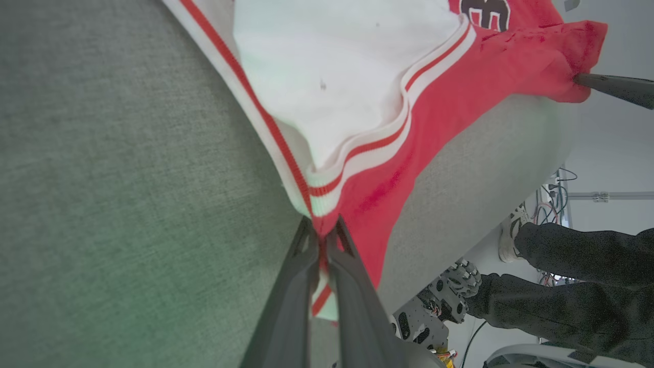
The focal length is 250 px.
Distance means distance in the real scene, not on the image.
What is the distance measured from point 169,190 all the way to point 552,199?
5.166 feet

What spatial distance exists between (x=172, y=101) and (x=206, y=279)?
7.4 cm

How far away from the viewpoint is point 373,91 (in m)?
0.132

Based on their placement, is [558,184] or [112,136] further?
[558,184]

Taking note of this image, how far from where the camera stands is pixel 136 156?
0.090 m

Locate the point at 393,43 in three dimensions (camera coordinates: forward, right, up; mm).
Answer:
(149, 41, 79)

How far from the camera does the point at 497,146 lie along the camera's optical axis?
0.242 meters

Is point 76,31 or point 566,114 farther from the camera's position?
point 566,114

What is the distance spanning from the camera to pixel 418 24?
162mm

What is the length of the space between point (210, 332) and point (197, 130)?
3.50 inches

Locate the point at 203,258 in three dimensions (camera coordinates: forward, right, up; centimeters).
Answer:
(10.4, -5.1, -3.5)

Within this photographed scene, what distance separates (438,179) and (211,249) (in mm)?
163

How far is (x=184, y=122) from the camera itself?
98 millimetres

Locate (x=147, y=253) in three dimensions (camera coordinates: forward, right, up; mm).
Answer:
(93, -67, -30)

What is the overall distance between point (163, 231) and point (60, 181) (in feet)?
0.118

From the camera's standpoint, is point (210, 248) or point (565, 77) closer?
point (210, 248)

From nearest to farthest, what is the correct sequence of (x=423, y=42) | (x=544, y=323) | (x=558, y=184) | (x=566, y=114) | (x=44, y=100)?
(x=44, y=100)
(x=423, y=42)
(x=566, y=114)
(x=544, y=323)
(x=558, y=184)

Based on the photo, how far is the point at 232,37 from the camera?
0.319 ft

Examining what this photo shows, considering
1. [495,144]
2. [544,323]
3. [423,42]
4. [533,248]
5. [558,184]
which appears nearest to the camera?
[423,42]

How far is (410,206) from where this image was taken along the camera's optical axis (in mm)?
177

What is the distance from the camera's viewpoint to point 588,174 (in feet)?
3.598

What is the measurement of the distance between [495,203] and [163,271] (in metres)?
0.277

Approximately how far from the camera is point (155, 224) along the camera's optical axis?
0.309 feet
